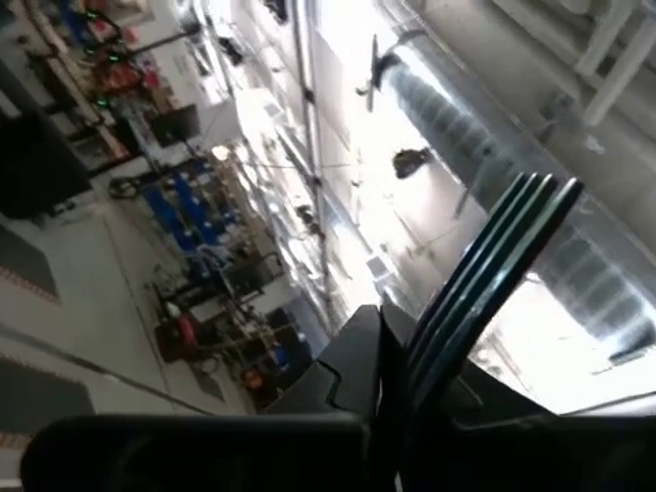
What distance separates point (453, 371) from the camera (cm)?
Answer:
7 cm
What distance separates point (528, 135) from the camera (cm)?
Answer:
242 cm
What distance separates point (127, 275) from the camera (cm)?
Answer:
520 cm
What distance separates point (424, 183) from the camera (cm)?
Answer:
395 cm
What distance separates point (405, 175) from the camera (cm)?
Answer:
386 cm
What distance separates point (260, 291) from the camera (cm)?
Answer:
586 cm
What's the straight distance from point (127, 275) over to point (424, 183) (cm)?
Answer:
354 cm
